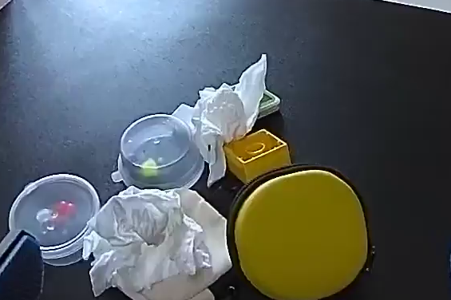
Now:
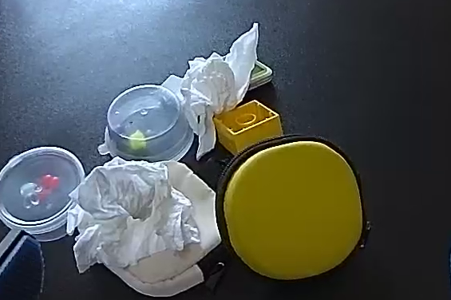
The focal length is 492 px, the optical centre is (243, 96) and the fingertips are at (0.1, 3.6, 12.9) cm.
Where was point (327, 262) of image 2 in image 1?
[334, 285]
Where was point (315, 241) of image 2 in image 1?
[322, 265]
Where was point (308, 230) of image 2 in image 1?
[315, 255]
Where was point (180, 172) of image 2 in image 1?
[191, 200]
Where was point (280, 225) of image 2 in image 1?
[288, 250]
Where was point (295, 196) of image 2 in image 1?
[302, 223]
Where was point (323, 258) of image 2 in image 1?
[330, 282]
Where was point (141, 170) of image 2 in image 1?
[155, 199]
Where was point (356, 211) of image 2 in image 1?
[361, 237]
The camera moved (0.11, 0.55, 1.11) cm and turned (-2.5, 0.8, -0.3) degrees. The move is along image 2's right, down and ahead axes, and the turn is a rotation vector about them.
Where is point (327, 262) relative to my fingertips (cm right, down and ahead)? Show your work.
Match in image 1: (334, 285)
Lens distortion: too large to triangulate
Depth: about 23.5 cm
Right of the camera: about 4.2 cm
Down from the camera: about 8.3 cm
From the fingertips = (right, down, depth) - fingertips = (4.2, 8.3, 23.5) - (0.1, 3.6, 12.9) = (4.1, 4.7, 10.6) cm
Is that point where the fingertips would close? no
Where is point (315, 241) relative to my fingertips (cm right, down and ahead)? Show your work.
Match in image 1: (322, 265)
Lens distortion: too large to triangulate
Depth: about 23.5 cm
Right of the camera: about 3.6 cm
Down from the camera: about 7.2 cm
From the fingertips = (right, down, depth) - fingertips = (3.6, 7.2, 23.5) - (0.1, 3.6, 12.9) = (3.5, 3.6, 10.6) cm
Is that point where the fingertips would close? no
